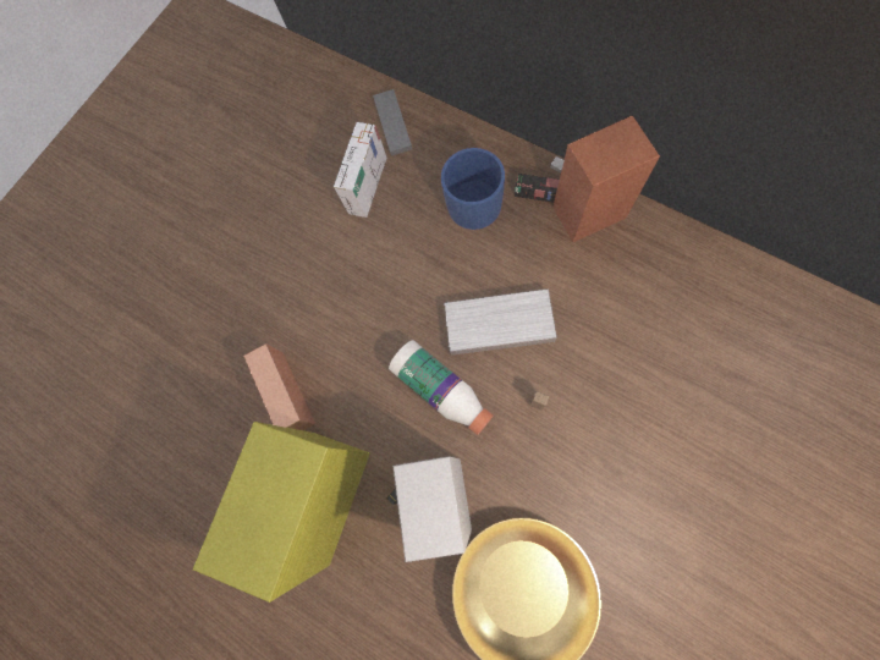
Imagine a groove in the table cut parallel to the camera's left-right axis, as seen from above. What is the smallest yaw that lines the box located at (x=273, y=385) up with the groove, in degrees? 62
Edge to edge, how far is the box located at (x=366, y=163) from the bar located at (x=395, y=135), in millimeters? 7
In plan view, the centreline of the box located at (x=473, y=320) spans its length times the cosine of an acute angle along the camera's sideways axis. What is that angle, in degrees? 6
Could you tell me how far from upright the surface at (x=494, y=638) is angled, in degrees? 55
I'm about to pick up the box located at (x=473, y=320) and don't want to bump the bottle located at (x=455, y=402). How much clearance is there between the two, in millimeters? 18
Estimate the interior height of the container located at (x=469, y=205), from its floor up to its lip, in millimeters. 66
